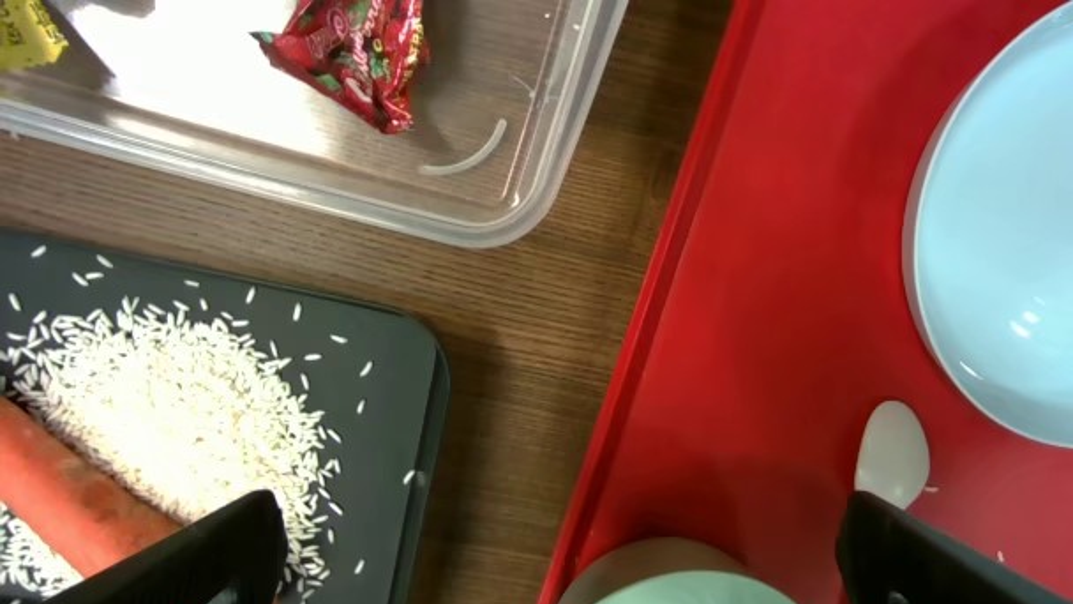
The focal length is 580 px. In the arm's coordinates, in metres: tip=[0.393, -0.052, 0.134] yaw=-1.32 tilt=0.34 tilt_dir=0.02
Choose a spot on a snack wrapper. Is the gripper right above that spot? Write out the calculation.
Snack wrapper: at (32, 43)
Going straight down, the gripper lands at: (535, 356)
Error right in the picture ≈ -0.170 m
Error up in the picture ≈ 0.113 m
Picture right, in the arm's axes = (cos(yaw), sin(yaw)) = (cos(-1.32), sin(-1.32)) = (0.248, -0.969)
Picture up, in the arm's axes = (-sin(yaw), cos(yaw)) = (0.969, 0.248)
Move = error right * picture right + error up * picture up = -0.170 * (0.248, -0.969) + 0.113 * (0.969, 0.248) = (0.067, 0.193) m
New position = tip + move = (0.393, -0.052) + (0.067, 0.193) = (0.460, 0.141) m
Length of the move = sqrt(0.067^2 + 0.193^2) = 0.204 m
Lined up (within 0.02 m)? 0.204 >= 0.02, so no
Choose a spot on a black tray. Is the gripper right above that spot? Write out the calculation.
Black tray: at (390, 435)
Going straight down, the gripper lands at: (535, 356)
Error right in the picture ≈ -0.060 m
Error up in the picture ≈ -0.031 m
Picture right, in the arm's axes = (cos(yaw), sin(yaw)) = (cos(-1.32), sin(-1.32)) = (0.248, -0.969)
Picture up, in the arm's axes = (-sin(yaw), cos(yaw)) = (0.969, 0.248)
Move = error right * picture right + error up * picture up = -0.060 * (0.248, -0.969) + (-0.031) * (0.969, 0.248) = (-0.045, 0.050) m
New position = tip + move = (0.393, -0.052) + (-0.045, 0.050) = (0.348, -0.002) m
Length of the move = sqrt((-0.045)^2 + 0.050^2) = 0.067 m
Lined up (within 0.02 m)? 0.067 >= 0.02, so no
